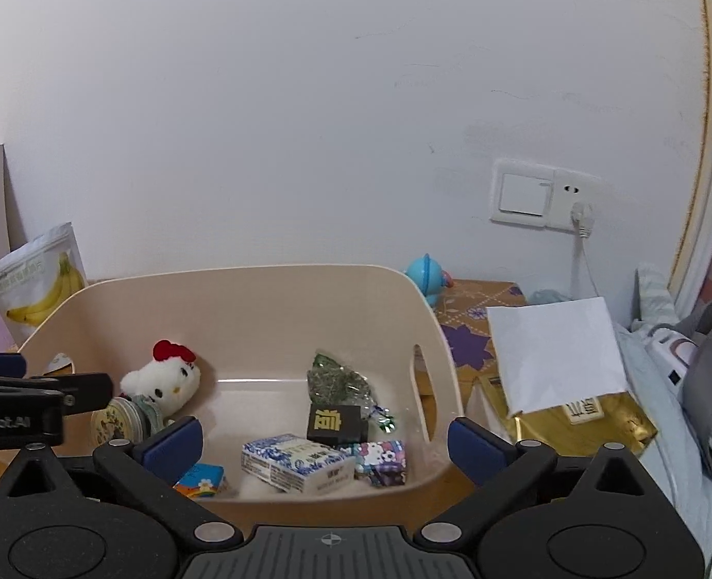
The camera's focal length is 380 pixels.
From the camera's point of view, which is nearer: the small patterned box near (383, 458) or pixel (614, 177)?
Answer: The small patterned box near (383, 458).
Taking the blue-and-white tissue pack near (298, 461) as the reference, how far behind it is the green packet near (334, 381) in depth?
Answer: 0.095 metres.
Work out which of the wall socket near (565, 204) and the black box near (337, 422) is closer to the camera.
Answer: The black box.
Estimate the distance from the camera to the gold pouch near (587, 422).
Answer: 0.219 metres.
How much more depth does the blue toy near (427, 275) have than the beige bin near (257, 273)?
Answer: 0.130 metres.
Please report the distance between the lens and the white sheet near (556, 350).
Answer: 0.260 metres.
